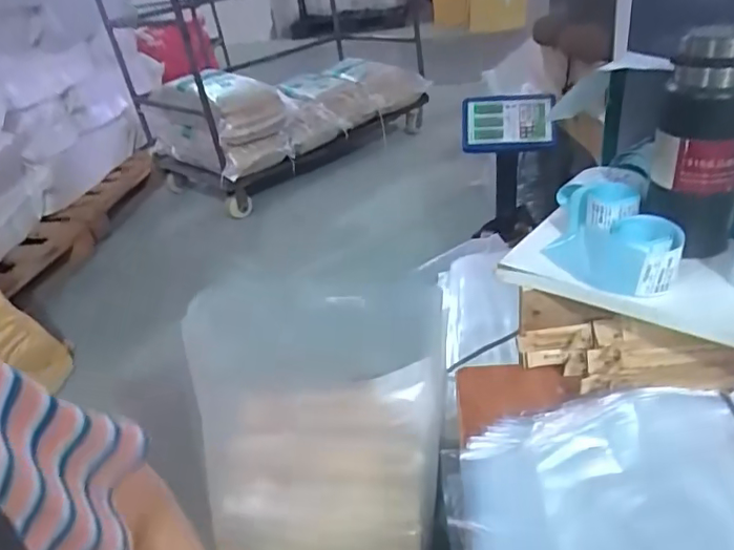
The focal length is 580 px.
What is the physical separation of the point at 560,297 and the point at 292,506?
359 millimetres

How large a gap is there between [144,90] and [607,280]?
2.341 meters

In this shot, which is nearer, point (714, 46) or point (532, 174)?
point (714, 46)

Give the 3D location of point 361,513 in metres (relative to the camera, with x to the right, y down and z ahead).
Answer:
(-0.005, 0.250, 0.610)

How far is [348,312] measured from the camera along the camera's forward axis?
0.683 m

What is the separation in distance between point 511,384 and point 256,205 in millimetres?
1994

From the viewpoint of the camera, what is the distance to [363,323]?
68.2 cm

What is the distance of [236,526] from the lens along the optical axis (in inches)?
24.75

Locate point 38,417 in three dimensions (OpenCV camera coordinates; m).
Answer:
(-0.133, 0.057, 0.238)

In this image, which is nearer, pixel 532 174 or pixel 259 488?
pixel 259 488

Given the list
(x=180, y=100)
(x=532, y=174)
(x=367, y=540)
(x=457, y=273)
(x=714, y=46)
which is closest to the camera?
(x=714, y=46)

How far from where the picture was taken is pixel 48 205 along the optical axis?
2.232 metres

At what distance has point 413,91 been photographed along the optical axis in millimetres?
2585

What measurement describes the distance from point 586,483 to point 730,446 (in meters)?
0.117

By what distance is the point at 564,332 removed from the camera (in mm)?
626

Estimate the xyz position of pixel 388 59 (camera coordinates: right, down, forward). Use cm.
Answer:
(8.9, -91.6, 247.3)

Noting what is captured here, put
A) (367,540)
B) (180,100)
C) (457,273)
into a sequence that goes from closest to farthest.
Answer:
1. (367,540)
2. (457,273)
3. (180,100)

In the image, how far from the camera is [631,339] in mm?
583

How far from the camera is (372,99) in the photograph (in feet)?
8.440

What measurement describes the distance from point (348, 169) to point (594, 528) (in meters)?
2.025

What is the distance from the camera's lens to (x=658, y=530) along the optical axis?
16.76 inches

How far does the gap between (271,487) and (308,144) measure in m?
1.902
